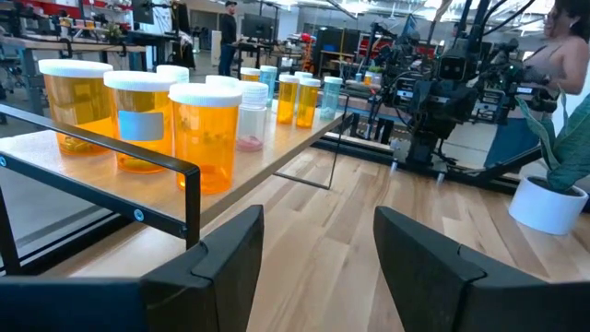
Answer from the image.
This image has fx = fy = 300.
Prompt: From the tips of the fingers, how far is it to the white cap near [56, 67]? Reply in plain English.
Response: The distance separating the white cap near [56, 67] from the fingertips is 9.6 in.

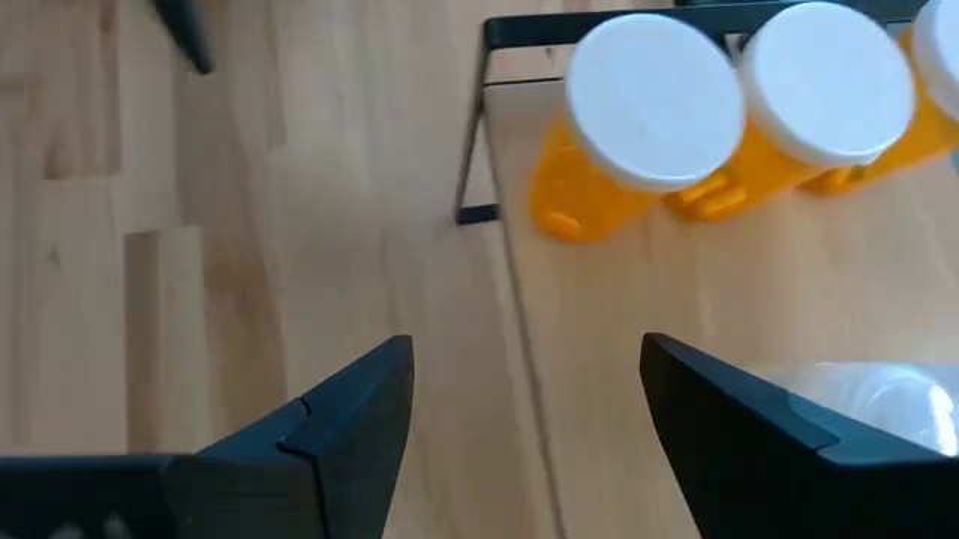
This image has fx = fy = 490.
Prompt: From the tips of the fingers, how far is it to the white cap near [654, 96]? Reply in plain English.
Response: The distance separating the white cap near [654, 96] from the fingertips is 2.6 in.

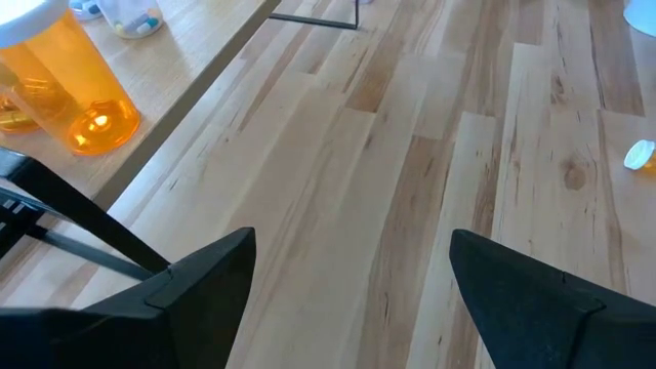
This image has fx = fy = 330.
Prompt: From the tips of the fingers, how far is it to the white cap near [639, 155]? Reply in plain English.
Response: The distance separating the white cap near [639, 155] from the fingertips is 13.2 in.

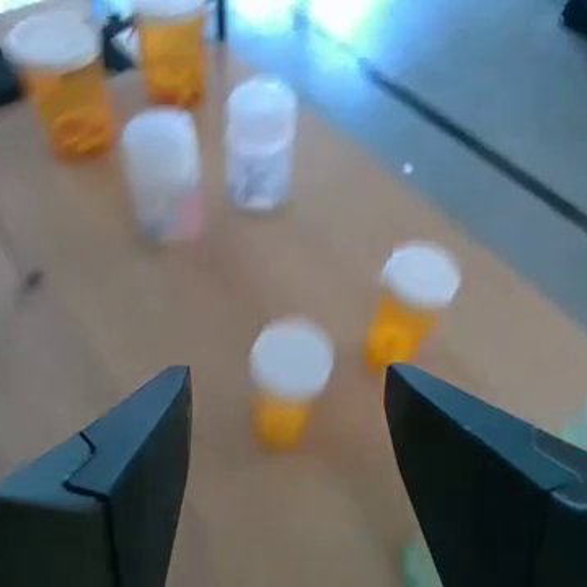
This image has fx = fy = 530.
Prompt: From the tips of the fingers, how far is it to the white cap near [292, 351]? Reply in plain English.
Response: The distance separating the white cap near [292, 351] from the fingertips is 2.5 in.

